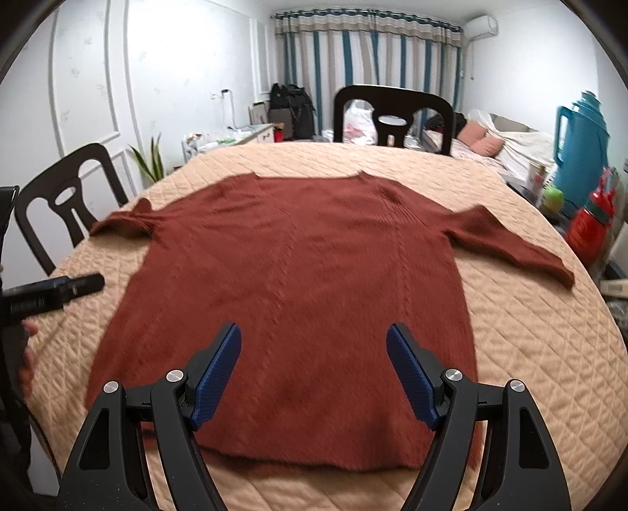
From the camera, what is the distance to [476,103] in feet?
7.786

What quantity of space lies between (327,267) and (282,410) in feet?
0.409

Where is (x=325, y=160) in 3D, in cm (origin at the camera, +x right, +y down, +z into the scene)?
(2.8, -20.9, 45.9)

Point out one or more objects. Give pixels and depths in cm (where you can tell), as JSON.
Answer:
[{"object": "quilted peach table cover", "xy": [530, 353]}, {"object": "potted plant", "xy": [150, 161], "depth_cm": 135.5}, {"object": "teal jug", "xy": [581, 149]}, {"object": "rust-red knitted sweater", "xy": [306, 283], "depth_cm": 19.7}, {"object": "red bottle", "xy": [588, 232]}]

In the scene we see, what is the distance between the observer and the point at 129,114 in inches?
40.86

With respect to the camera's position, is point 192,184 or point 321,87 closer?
point 192,184

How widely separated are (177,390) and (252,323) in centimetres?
10.5

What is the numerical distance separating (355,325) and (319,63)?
14.237ft

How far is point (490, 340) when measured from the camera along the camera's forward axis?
14.8 cm

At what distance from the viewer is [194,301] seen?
0.606 ft

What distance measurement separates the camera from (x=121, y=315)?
169 mm

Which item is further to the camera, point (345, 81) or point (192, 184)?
point (345, 81)

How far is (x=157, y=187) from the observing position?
423 mm

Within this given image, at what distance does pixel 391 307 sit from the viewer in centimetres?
17.4

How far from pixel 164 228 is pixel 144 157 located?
63.11 inches

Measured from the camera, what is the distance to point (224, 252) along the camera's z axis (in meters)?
0.233

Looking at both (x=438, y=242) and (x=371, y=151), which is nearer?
(x=438, y=242)

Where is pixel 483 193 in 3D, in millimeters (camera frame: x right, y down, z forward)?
(324, -133, 359)
